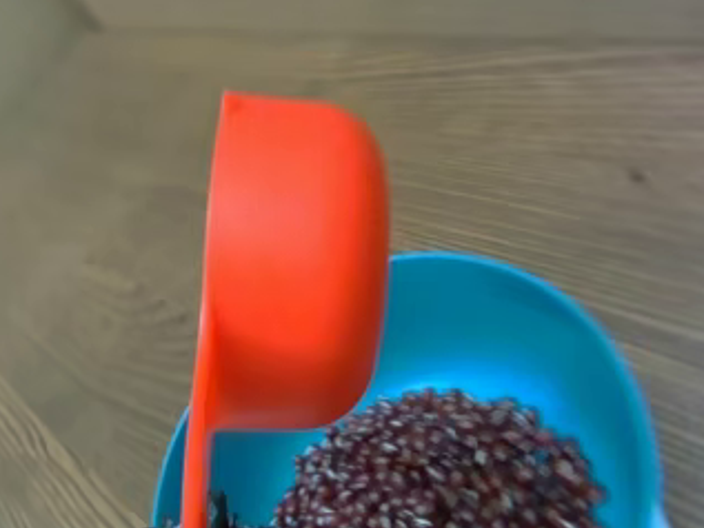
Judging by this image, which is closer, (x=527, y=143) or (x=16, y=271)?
(x=527, y=143)

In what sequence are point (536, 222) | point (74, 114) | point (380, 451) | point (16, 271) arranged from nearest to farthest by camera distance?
point (380, 451) → point (536, 222) → point (16, 271) → point (74, 114)

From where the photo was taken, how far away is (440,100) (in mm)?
485

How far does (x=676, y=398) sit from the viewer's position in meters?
0.310

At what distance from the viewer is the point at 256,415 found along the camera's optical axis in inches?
4.22

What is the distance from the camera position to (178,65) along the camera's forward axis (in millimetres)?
704

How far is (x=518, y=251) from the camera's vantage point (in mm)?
386

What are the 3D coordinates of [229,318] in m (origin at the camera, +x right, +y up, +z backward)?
(-0.017, -0.008, -0.098)

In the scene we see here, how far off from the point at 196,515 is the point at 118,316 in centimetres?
45.2

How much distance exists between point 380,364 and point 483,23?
278 millimetres

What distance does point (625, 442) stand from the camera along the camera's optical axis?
0.755ft

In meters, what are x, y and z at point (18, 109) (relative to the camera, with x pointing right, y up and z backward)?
(-0.408, 0.192, -0.840)

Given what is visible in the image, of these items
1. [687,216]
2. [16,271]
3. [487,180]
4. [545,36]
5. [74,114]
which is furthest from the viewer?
[74,114]

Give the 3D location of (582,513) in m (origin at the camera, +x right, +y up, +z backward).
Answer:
(0.075, -0.083, -0.250)

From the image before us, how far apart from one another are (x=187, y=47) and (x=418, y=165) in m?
0.366

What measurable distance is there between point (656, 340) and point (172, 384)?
267 mm

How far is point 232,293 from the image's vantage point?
0.322 ft

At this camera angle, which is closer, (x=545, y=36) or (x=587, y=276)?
(x=587, y=276)

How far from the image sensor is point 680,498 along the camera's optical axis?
286mm

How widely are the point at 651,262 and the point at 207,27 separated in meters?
0.510

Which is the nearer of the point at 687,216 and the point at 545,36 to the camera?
the point at 687,216

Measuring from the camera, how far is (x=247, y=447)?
0.296 m

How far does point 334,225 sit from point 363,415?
218 mm
